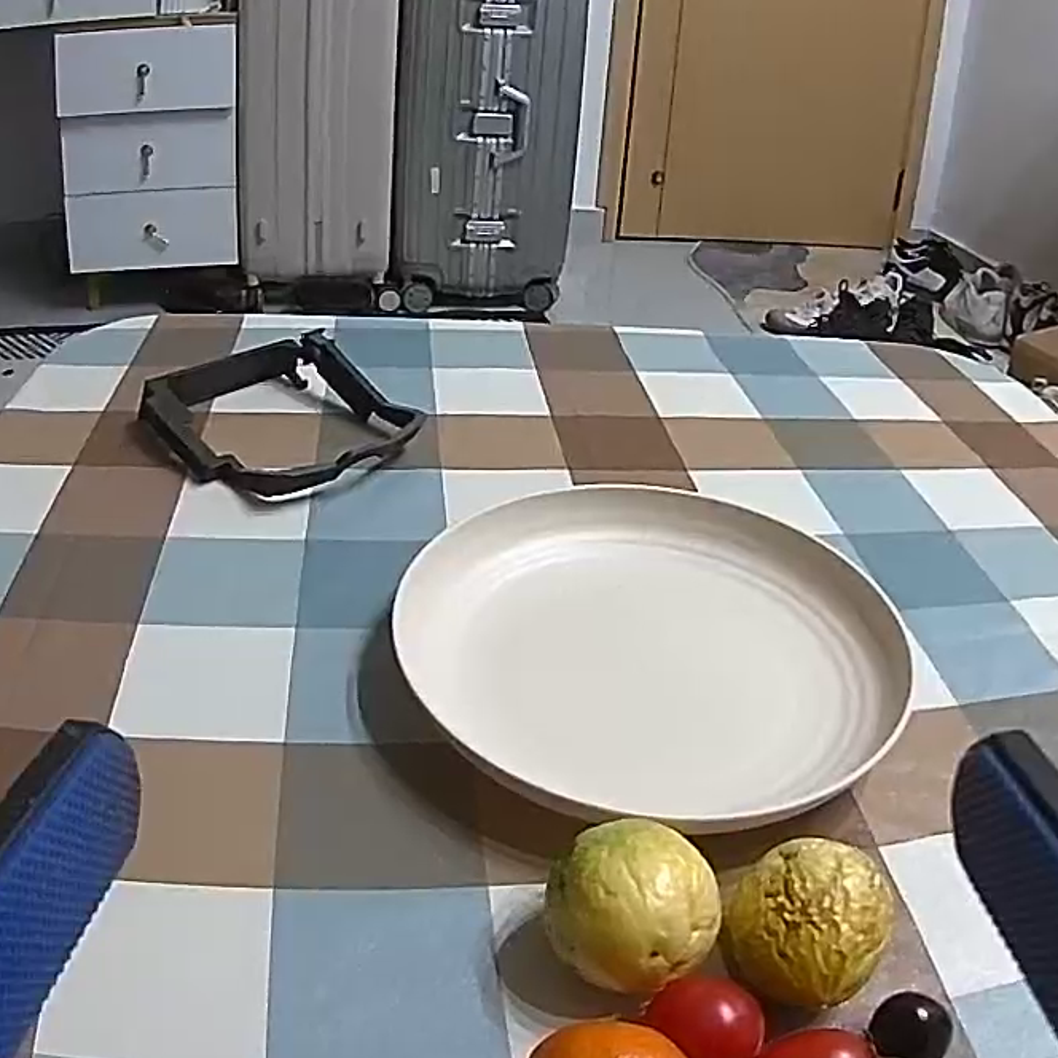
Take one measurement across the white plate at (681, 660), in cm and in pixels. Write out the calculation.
Actual size ≈ 19.4 cm
Edges: (393, 627), (910, 684)
Apparent size = sqrt((910 - 393)^2 + (684 - 627)^2) = 520 px
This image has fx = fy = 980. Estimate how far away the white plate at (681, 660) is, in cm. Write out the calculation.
Distance = focal length * actual size / apparent size = 980 * 19.4 / 520 = 36.6 cm
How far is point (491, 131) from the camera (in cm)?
175.1
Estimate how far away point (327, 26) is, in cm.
161.1
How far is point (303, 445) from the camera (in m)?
0.51
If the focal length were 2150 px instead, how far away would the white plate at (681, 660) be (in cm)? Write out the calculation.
Distance = focal length * actual size / apparent size = 2150 * 19.4 / 520 = 80.2 cm
